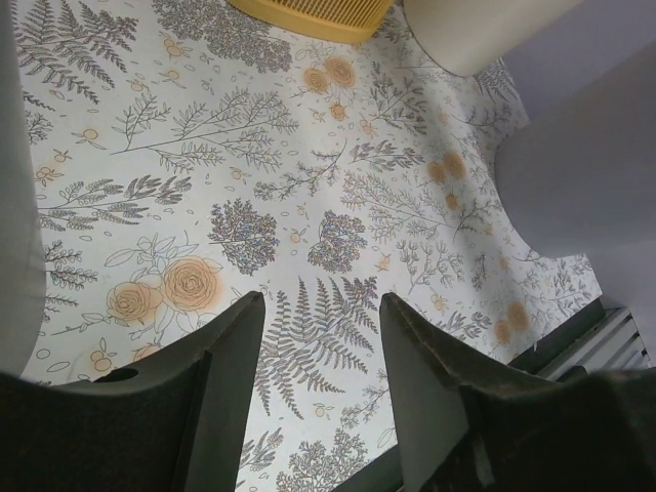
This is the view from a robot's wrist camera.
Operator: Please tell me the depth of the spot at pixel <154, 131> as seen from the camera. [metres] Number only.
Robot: 0.304
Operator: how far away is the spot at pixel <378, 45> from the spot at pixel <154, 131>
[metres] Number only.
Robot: 0.312
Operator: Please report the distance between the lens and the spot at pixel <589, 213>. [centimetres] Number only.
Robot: 45.3
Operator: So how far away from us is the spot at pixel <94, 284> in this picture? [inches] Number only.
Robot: 10.0
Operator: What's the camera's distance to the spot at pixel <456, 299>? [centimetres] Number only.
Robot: 43.3
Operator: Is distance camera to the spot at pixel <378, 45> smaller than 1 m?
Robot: Yes
